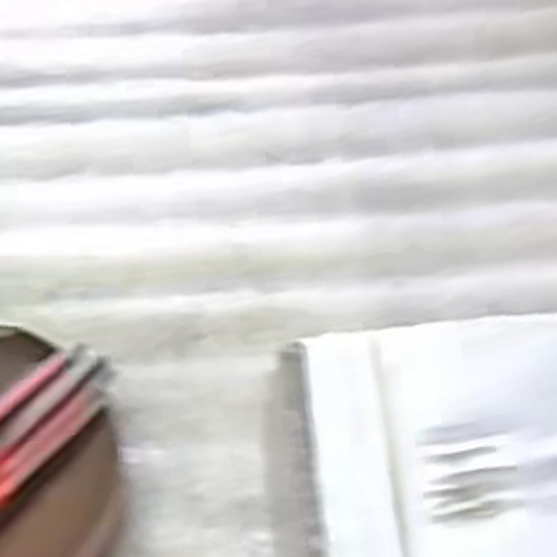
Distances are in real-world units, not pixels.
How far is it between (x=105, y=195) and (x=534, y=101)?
18.1 cm

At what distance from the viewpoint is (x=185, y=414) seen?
0.412 meters

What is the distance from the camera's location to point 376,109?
1.640ft

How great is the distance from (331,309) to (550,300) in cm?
7.8

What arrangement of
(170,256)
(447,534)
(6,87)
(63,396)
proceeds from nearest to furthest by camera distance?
(447,534) < (63,396) < (170,256) < (6,87)

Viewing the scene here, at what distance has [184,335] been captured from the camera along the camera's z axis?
0.427 metres

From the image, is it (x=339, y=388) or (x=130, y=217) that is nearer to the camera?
(x=339, y=388)

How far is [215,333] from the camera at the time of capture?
16.87 inches

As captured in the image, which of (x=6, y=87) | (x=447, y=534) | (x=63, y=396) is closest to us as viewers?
(x=447, y=534)

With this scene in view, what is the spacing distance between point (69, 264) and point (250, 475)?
11.0 centimetres

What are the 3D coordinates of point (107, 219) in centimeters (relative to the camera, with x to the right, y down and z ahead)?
(-6.7, -2.3, 46.0)

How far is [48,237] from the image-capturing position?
17.78 inches

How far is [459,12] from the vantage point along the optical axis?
53.3 cm

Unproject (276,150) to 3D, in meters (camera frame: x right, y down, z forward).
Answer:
(-0.001, -0.051, 0.484)

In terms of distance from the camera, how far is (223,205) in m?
0.467

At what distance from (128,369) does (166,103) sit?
130 millimetres

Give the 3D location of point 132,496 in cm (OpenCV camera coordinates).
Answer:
(-5.0, 7.5, 39.4)

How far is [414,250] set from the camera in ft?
1.496

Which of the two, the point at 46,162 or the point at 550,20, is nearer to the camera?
the point at 46,162

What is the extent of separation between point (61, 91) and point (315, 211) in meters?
0.121

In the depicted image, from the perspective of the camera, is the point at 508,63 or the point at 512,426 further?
the point at 508,63

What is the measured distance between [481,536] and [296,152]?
0.663 feet

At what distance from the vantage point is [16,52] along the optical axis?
50.5 centimetres
